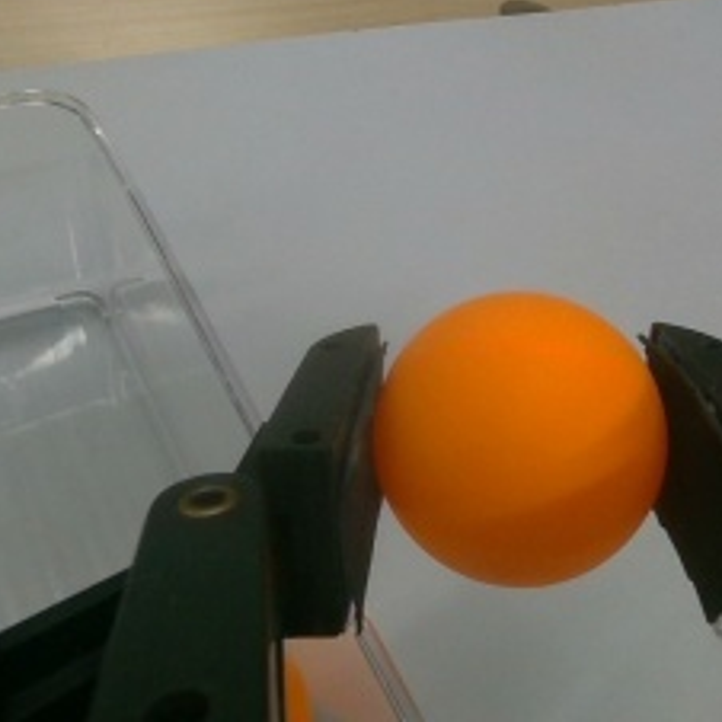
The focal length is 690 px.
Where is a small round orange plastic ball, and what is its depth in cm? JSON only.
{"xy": [519, 429], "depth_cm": 7.0}
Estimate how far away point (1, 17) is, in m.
0.32
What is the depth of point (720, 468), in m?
0.07
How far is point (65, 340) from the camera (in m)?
0.21
